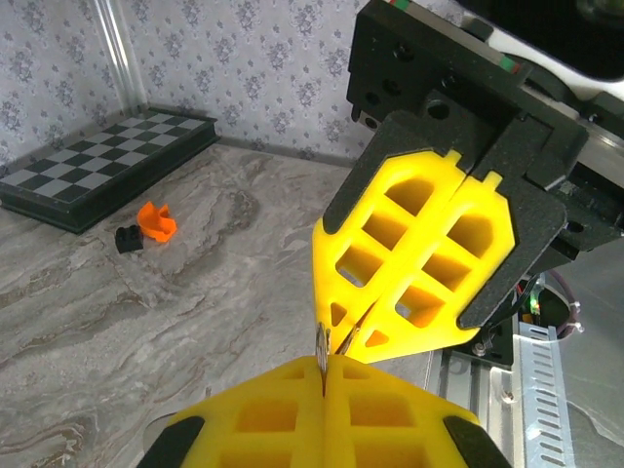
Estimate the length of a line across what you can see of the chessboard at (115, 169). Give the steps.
Physical size ≈ 35.9 cm
Endpoints: (23, 213), (213, 124)
Size in pixels = √((213 − 23)² + (213 − 124)²) = 210 px
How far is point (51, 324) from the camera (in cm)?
43.0
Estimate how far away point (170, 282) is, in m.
0.48
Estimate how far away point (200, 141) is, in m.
0.75
